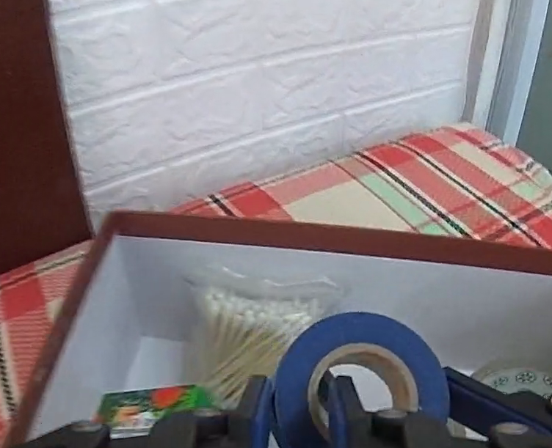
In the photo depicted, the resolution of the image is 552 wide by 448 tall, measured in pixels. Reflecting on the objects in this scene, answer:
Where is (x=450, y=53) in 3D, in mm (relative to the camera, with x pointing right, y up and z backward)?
(189, 190, -571)

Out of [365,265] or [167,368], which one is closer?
[365,265]

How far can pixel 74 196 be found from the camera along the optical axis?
0.395 metres

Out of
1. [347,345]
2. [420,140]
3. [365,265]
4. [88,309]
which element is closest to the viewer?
[347,345]

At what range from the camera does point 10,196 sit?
365 mm

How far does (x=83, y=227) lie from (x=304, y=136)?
0.222 meters

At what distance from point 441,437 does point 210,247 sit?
0.197 m

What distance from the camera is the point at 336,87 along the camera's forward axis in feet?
1.673

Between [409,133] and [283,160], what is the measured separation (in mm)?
167

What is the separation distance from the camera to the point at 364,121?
0.551 meters

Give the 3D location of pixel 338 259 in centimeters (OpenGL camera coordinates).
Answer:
(3.0, -1.7, -27.0)

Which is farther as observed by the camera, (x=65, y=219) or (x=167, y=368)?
(x=65, y=219)

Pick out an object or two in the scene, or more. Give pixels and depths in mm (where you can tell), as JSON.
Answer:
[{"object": "open brown box", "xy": [335, 242], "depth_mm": 265}, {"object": "blue tape roll", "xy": [358, 374]}]

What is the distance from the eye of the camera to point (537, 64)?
68.6 centimetres

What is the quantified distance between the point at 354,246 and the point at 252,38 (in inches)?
9.47

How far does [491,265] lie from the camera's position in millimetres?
263

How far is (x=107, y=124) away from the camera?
0.399 meters

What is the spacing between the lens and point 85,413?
241mm
